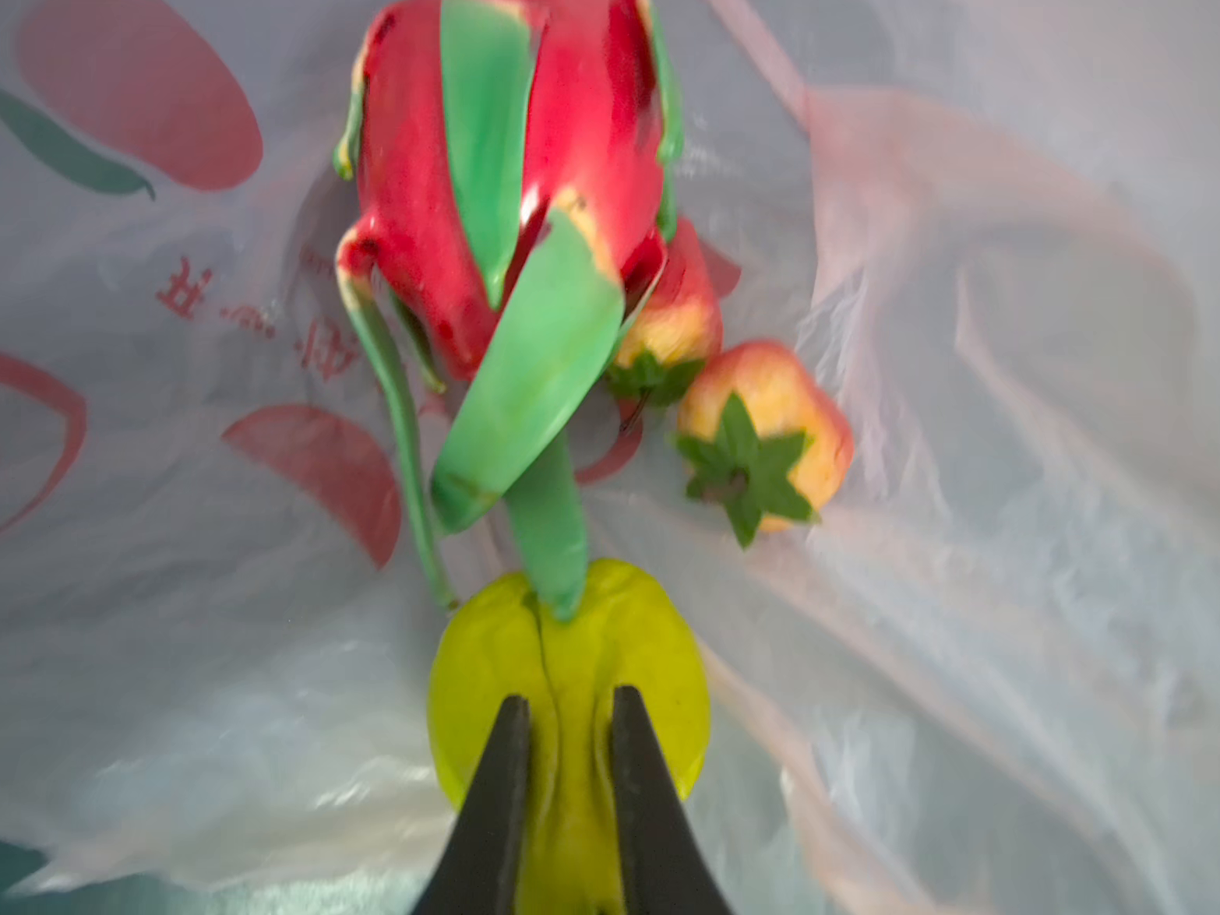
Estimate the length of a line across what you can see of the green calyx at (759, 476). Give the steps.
Real span ≈ 3.8 cm
Endpoints: (715, 435), (806, 521)
Span in pixels = √((806 − 715)² + (521 − 435)²) = 125 px
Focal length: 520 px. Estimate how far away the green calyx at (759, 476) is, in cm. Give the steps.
Depth = focal length × real span ÷ span in pixels = 520 × 3.8 ÷ 125 = 15.8 cm
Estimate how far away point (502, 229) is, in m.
0.117
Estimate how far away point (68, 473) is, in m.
0.141
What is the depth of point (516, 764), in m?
0.069
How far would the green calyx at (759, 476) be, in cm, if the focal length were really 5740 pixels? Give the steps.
Depth = focal length × real span ÷ span in pixels = 5740 × 3.8 ÷ 125 = 174.5 cm
